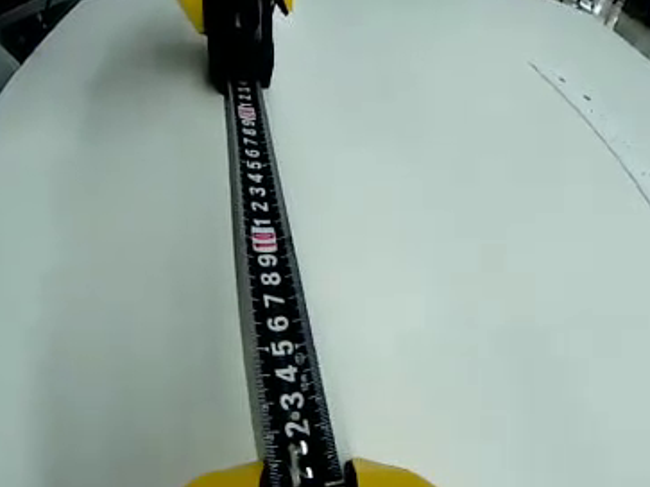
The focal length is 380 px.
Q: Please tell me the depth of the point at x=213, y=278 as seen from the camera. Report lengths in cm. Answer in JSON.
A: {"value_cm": 16.2}
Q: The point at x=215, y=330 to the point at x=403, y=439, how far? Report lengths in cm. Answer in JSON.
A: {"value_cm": 8.7}
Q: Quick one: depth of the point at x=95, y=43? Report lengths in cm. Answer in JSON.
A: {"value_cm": 32.5}
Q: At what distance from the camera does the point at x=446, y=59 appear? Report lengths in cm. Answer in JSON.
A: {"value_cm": 30.9}
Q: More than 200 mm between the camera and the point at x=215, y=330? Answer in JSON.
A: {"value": false}
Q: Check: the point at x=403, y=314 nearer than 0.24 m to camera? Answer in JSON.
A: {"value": true}
